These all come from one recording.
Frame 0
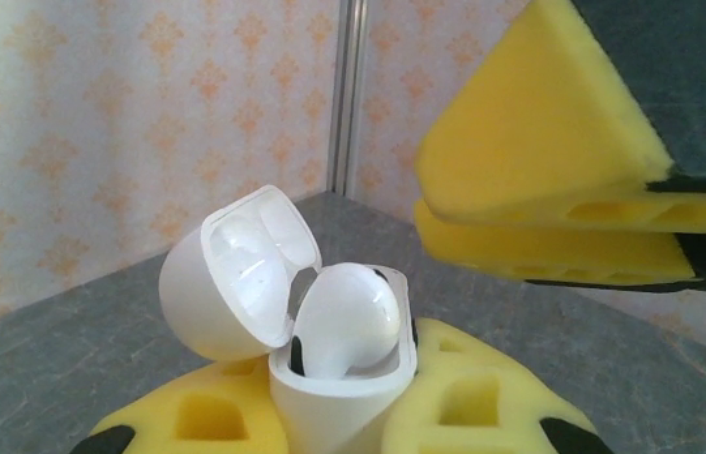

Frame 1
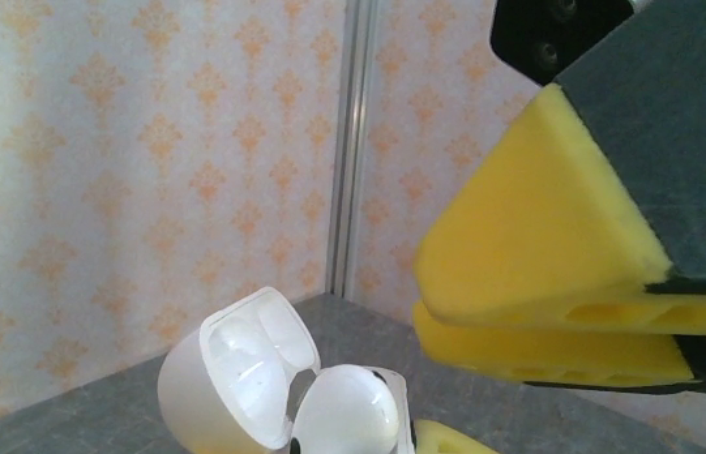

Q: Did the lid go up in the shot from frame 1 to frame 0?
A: yes
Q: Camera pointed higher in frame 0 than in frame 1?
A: no
